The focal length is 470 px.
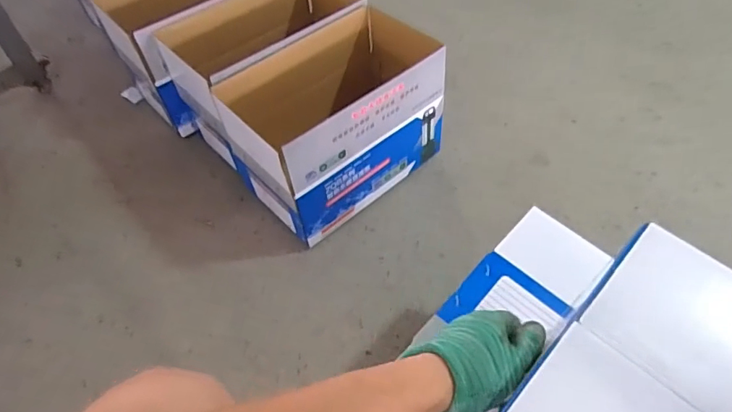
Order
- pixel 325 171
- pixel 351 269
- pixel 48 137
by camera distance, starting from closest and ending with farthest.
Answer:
pixel 325 171 → pixel 351 269 → pixel 48 137

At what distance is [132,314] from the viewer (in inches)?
34.79

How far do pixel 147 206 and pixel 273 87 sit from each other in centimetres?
38.1

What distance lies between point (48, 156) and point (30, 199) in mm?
144

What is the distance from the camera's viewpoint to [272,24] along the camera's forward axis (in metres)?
1.08

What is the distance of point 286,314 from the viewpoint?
89.9cm

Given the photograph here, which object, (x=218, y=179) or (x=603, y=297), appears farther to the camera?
(x=218, y=179)

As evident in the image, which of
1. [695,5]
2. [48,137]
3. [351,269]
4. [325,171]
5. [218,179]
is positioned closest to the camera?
[325,171]

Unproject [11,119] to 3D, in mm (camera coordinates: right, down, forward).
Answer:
(-851, -207, 1142)

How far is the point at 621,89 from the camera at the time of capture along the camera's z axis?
1201 mm

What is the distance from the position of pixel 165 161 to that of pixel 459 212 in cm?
68.5

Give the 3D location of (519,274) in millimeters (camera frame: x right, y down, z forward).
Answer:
(216, 96, 658)

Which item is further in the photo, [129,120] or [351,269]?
[129,120]

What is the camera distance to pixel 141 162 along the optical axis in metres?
1.11

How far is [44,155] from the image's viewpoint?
111.2 centimetres

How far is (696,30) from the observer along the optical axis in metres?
1.36

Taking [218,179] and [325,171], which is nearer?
[325,171]

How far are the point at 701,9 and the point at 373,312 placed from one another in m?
1.39

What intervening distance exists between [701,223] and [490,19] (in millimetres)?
730

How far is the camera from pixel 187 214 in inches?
39.70

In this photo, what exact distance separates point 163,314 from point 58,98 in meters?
0.70

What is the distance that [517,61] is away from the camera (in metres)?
1.24

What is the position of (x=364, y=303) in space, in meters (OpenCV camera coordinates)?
(-0.002, 0.187, 0.900)
